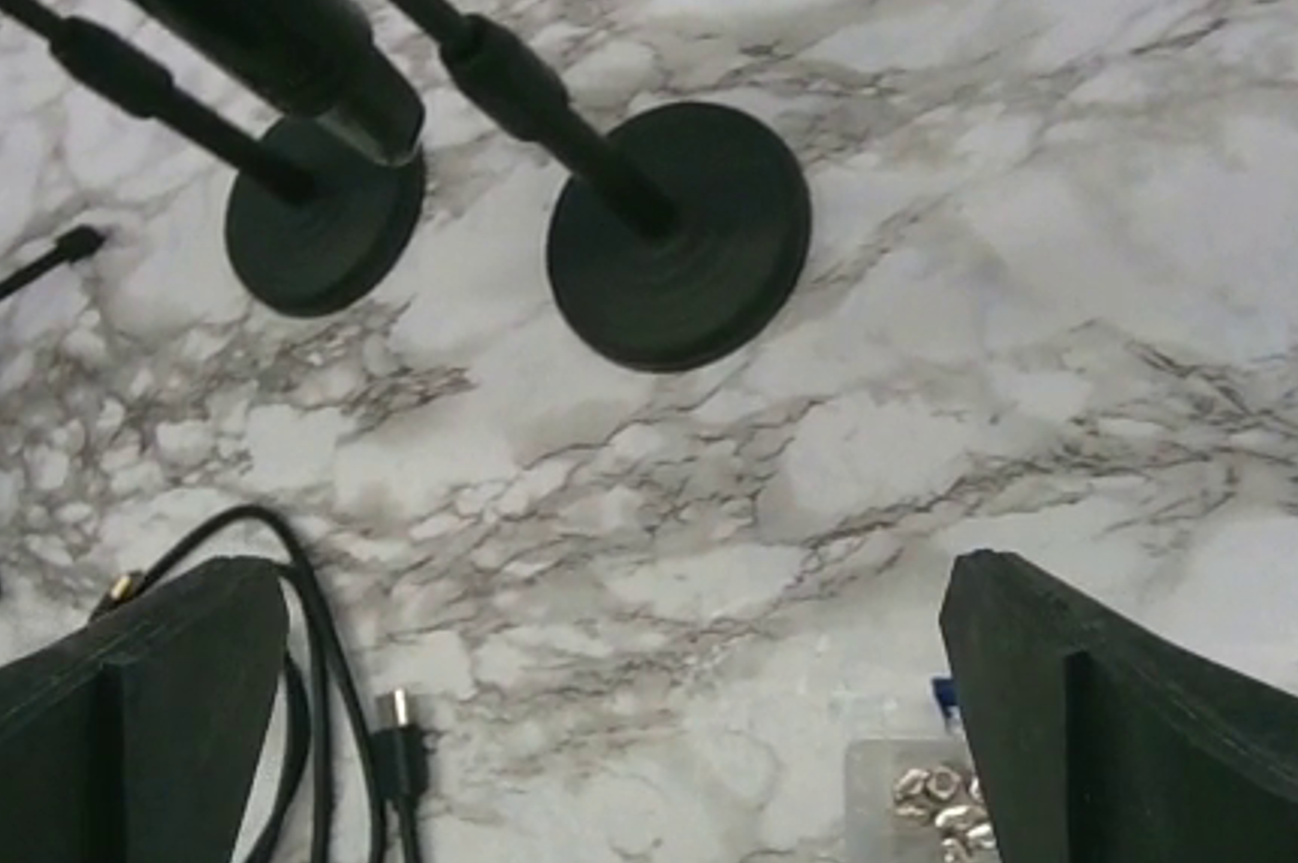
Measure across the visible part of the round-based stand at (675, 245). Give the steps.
Physical size ≈ 10.6 cm
Endpoints: (590, 342), (774, 134)
Size in the image = √((774 − 590)² + (342 − 134)²) = 278 px
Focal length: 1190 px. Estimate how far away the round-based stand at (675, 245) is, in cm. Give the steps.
Distance from the camera = focal length × physical size / size in the image = 1190 × 10.6 / 278 = 45.4 cm
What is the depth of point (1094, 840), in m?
0.101
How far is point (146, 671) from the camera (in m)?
0.108
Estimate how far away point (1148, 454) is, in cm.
37.4
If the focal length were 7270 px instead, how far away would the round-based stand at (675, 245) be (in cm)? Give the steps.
Distance from the camera = focal length × physical size / size in the image = 7270 × 10.6 / 278 = 277.2 cm
